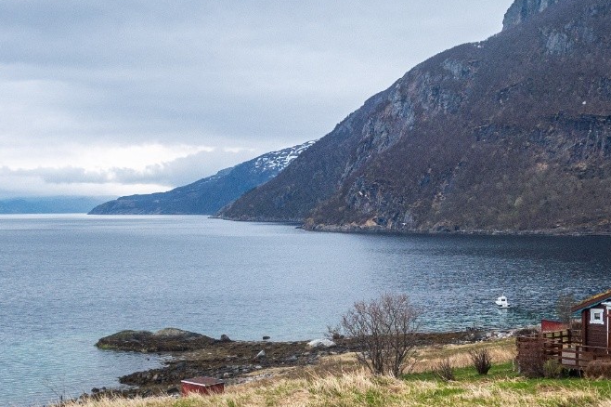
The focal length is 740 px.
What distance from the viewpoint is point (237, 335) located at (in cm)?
6131

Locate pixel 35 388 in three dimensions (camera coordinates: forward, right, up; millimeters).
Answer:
(42596, -15272, -10677)

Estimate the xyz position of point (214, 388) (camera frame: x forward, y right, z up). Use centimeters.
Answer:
(2976, -359, -754)

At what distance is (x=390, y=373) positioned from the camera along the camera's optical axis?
109 ft

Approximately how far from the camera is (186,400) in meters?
24.1

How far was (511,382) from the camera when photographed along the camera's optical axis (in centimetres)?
2273

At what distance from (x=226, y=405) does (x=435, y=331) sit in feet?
124

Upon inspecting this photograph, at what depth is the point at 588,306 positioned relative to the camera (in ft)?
109

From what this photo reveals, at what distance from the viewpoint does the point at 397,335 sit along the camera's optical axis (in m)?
34.0

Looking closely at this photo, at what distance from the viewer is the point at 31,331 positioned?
203 ft

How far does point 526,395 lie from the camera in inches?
730

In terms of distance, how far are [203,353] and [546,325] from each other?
958 inches

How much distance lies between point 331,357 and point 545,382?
26.7 metres

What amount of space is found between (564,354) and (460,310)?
122ft

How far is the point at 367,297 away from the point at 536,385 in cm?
5770

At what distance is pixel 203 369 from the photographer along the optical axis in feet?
160

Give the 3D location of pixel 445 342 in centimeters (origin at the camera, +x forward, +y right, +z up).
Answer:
(5207, 1003, -1001)
